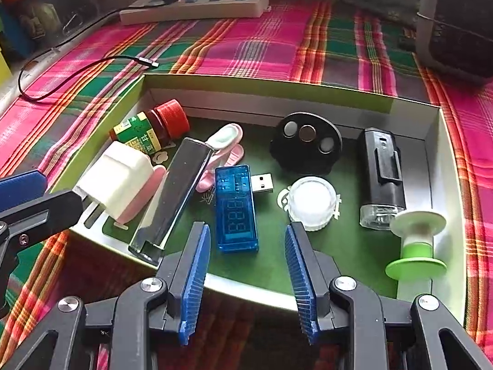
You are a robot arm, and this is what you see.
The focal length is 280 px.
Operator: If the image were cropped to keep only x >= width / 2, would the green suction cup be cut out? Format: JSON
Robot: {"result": "no"}
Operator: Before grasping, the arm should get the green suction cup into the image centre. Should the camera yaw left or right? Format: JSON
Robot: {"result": "right"}
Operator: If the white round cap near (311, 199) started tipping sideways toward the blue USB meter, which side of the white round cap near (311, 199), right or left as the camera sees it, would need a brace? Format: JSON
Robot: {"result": "left"}
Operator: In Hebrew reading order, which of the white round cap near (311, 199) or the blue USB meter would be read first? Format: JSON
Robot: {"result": "the white round cap"}
